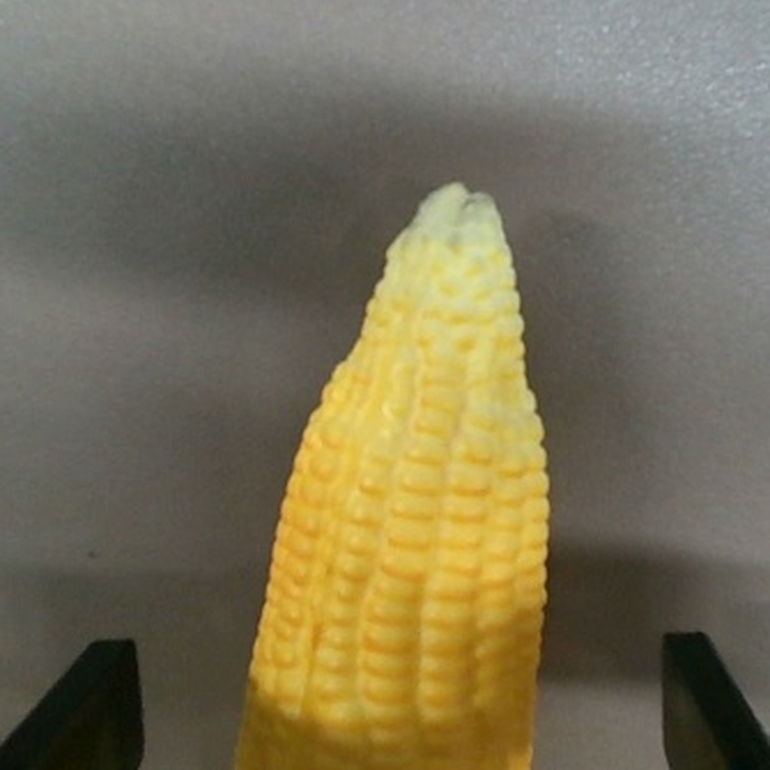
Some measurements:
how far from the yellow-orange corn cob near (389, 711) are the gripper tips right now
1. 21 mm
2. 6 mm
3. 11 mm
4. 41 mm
4
